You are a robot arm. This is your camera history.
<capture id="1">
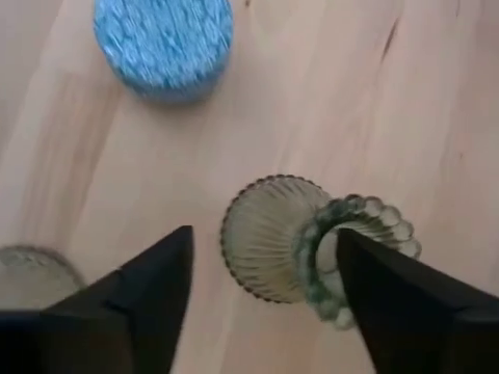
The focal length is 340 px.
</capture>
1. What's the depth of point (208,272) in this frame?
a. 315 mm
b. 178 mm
b
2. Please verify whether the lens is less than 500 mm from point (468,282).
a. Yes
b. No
a
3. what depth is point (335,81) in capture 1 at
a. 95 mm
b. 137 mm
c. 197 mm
c
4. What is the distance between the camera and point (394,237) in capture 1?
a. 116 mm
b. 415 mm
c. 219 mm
a
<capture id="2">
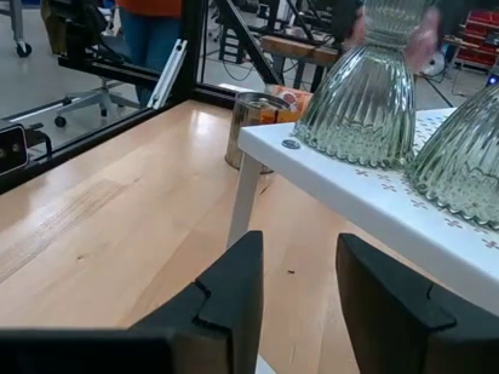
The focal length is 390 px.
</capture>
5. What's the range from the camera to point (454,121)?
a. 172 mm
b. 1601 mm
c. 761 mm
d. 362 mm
a
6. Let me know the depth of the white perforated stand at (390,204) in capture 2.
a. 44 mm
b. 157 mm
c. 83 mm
b
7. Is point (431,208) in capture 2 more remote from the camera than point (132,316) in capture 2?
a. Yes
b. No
b
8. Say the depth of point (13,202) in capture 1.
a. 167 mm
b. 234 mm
a
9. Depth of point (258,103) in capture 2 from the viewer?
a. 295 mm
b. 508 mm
b
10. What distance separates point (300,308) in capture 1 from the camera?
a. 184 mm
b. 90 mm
a
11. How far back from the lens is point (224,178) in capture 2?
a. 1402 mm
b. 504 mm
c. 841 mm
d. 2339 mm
b
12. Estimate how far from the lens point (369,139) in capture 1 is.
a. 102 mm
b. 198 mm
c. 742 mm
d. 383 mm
b
